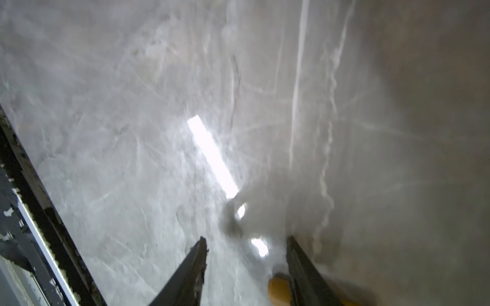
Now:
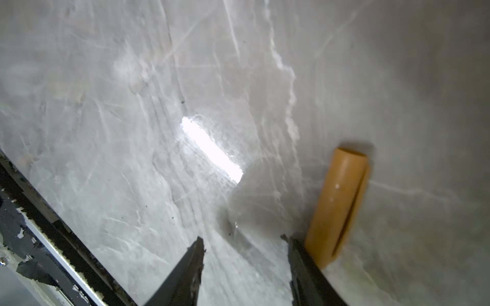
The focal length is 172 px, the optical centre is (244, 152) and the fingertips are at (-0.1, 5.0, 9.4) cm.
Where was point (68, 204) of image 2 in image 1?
[72, 209]
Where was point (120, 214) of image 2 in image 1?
[126, 240]
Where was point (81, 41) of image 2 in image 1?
[140, 82]
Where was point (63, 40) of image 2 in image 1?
[122, 71]
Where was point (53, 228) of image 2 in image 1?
[46, 217]
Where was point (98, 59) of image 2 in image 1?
[153, 105]
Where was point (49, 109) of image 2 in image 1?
[84, 121]
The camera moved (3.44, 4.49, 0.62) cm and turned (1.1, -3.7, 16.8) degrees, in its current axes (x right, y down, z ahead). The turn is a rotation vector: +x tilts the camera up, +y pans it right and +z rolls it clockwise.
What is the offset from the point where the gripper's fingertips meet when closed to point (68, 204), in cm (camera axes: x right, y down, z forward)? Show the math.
In image 1: (72, 209)
Lens distortion: small
Corrected for the turn = (72, 209) rotated by (-1.1, 3.7, -16.8) degrees = (114, 253)
Disparity in y = 253 - 204 = 49 px
Pixels from centre = 253 - 152 = 101 px
Depth = (focal length · move down - pixels from centre · move ahead) / disparity = (172 · 4.49 - 101 · 0.62) / 49 = (772.28 - 62.62) / 49 = 709.66 / 49 = 14.5 cm
Right of the camera ≈ -14.9 cm
Down from the camera ≈ 4.2 cm
Offset = (right, down, depth) - fingertips = (-14.9, 4.2, 14.5) - (-0.1, 5.0, 9.4) = (-14.8, -0.8, 5.1) cm
Is that point where the fingertips would close? no
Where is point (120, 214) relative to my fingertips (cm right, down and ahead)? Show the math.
In image 1: (126, 240)
Lens distortion: small
Corrected for the turn = (126, 240) rotated by (-1.1, 3.7, -16.8) degrees = (170, 269)
Disparity in y = 269 - 214 = 55 px
Pixels from centre = 269 - 152 = 117 px
Depth = (focal length · move down - pixels from centre · move ahead) / disparity = (172 · 4.49 - 117 · 0.62) / 55 = (772.28 - 72.54) / 55 = 699.74 / 55 = 12.7 cm
Right of the camera ≈ -9.1 cm
Down from the camera ≈ 4.3 cm
Offset = (right, down, depth) - fingertips = (-9.1, 4.3, 12.7) - (-0.1, 5.0, 9.4) = (-9.0, -0.7, 3.3) cm
Is that point where the fingertips would close? no
